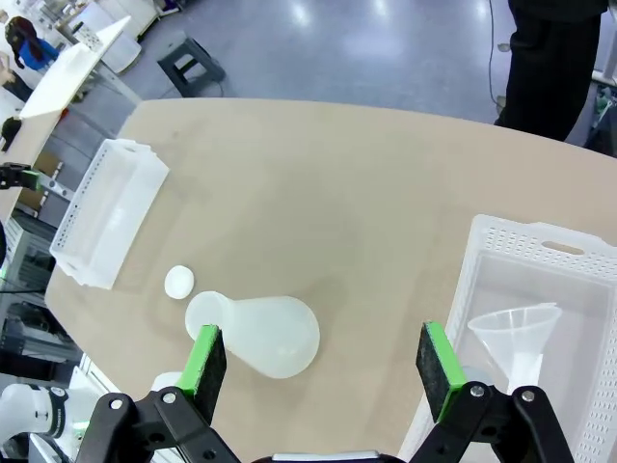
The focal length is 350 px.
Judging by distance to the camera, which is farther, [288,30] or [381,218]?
[288,30]

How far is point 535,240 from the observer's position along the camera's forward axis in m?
0.308

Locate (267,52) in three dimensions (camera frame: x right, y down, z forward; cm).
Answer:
(-30.3, -124.0, 210.2)

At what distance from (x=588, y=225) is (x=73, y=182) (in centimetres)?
331.3

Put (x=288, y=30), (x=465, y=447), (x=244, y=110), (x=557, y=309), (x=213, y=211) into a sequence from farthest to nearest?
1. (x=288, y=30)
2. (x=244, y=110)
3. (x=213, y=211)
4. (x=557, y=309)
5. (x=465, y=447)

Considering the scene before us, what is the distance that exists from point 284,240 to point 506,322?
0.309 metres

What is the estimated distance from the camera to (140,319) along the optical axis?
1.775 feet

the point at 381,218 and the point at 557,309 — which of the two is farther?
the point at 381,218

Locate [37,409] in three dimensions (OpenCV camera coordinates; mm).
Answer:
(-587, 366, 505)

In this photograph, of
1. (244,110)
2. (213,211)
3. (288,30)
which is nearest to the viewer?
(213,211)

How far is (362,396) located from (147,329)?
0.370 metres

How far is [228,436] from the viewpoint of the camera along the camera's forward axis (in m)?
0.411

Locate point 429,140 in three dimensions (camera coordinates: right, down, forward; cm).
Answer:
(16.6, -13.8, 46.4)

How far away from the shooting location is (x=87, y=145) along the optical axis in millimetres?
2682

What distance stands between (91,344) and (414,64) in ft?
6.001

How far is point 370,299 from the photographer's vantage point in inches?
16.33

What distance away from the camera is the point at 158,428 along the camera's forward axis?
86mm

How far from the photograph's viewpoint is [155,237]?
592mm

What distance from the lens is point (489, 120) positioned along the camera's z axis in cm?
137.2

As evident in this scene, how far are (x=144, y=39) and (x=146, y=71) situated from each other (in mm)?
842

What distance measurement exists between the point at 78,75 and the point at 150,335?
140.6 cm

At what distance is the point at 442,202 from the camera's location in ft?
1.396

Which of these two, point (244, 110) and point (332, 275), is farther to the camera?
point (244, 110)
